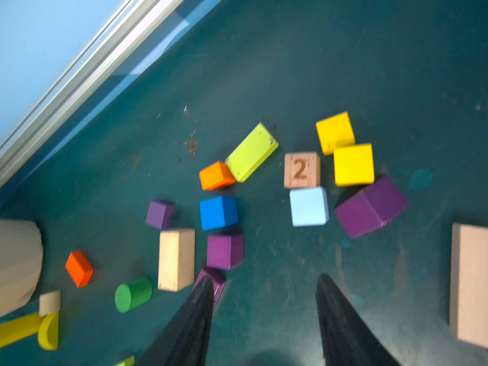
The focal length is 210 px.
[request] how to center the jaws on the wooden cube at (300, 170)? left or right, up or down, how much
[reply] 36 mm right, 6 mm up
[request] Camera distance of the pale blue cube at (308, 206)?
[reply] 183 mm
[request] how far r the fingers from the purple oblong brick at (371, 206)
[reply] 117 mm
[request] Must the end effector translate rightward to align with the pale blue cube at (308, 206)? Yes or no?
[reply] yes
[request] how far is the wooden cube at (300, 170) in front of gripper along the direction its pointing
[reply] 110 mm
